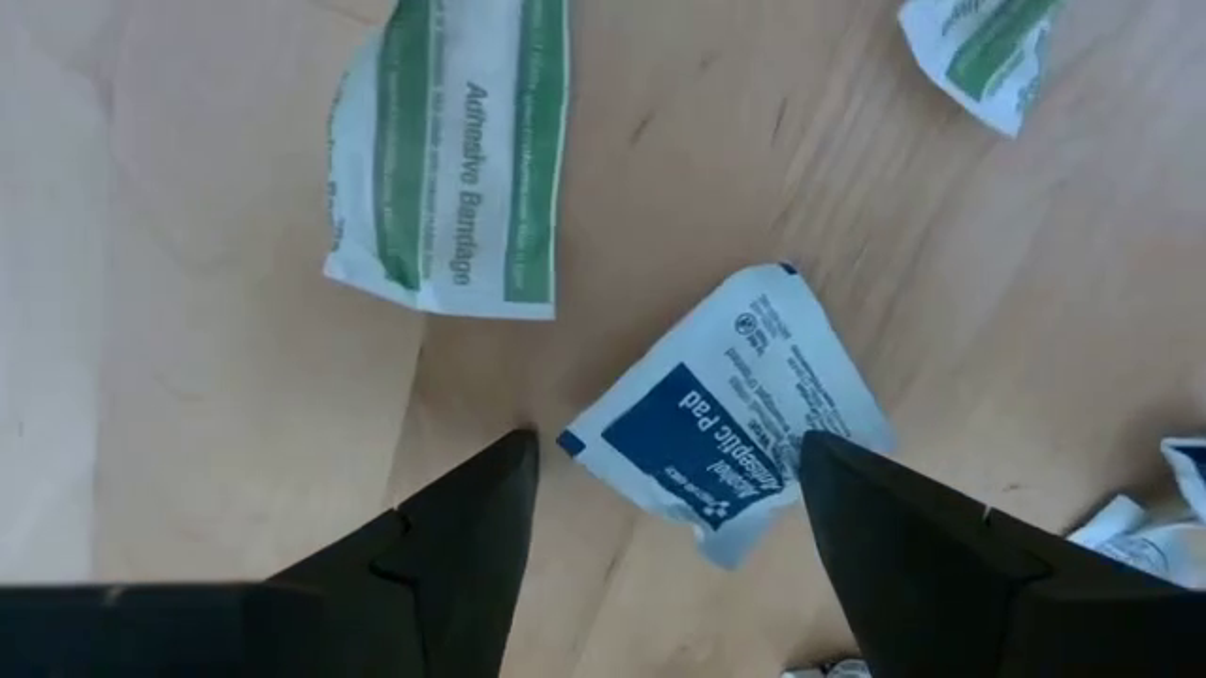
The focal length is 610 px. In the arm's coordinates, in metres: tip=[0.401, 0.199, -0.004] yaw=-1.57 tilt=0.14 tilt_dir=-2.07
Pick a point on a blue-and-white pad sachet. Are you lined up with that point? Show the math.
Blue-and-white pad sachet: pixel (726, 415)
Where the gripper would land: (664, 452)
Error right in the image ≈ 0.007 m
Error up in the image ≈ 0.013 m
Image right, in the arm's axes = (cos(yaw), sin(yaw)) = (cos(-1.57), sin(-1.57)) = (0.001, -1.000)
Image up, in the arm's axes = (-sin(yaw), cos(yaw)) = (1.000, 0.001)
Move = error right × image right + error up × image up = 0.007 × (0.001, -1.000) + 0.013 × (1.000, 0.001) = (0.013, -0.007) m
Goal = tip + move = (0.401, 0.199) + (0.013, -0.007) = (0.414, 0.192) m
Length of the move = √(0.013² + (-0.007)²) = 0.015 m
Lined up (within 0.02 m)? 0.015 < 0.02, so yes
